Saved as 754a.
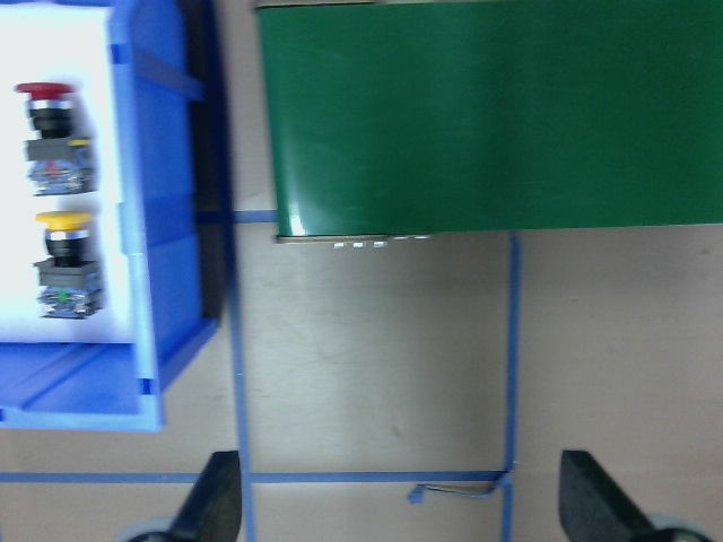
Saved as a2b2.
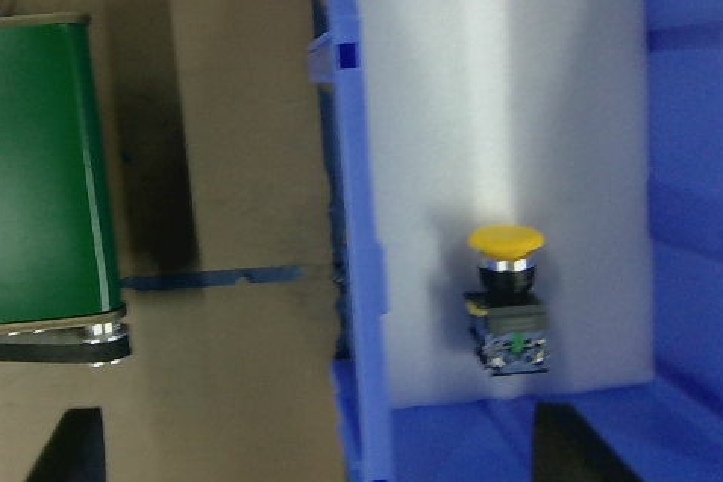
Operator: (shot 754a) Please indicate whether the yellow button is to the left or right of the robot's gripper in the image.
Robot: Left.
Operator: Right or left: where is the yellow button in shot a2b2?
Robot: Right.
